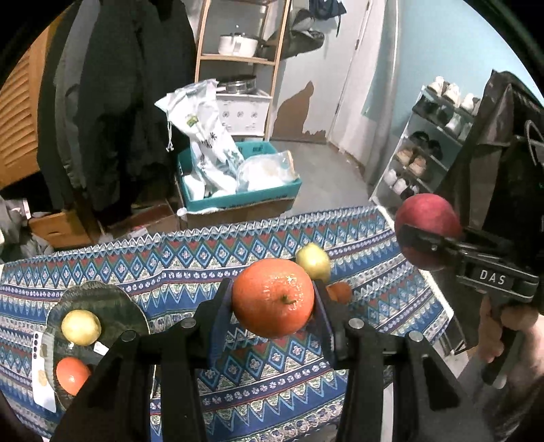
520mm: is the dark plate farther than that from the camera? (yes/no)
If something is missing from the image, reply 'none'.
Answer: No.
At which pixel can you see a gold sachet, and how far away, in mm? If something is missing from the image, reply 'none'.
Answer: none
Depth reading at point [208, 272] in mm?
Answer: 350
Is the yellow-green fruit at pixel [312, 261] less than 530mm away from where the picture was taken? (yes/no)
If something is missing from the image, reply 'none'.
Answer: Yes.
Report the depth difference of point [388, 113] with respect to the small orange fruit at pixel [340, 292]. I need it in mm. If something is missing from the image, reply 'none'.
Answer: 815
